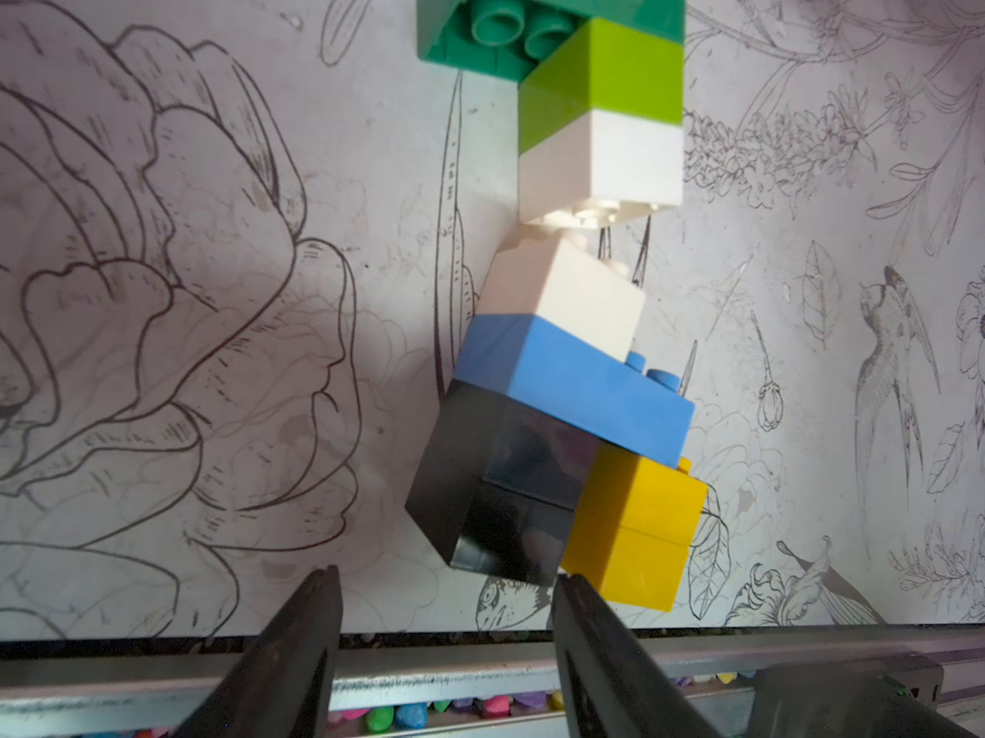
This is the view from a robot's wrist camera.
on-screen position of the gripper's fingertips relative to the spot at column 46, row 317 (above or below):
below
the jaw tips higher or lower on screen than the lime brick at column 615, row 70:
lower
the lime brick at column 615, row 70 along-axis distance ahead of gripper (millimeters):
56
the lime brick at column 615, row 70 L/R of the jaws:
right
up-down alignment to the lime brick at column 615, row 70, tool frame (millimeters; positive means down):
-102
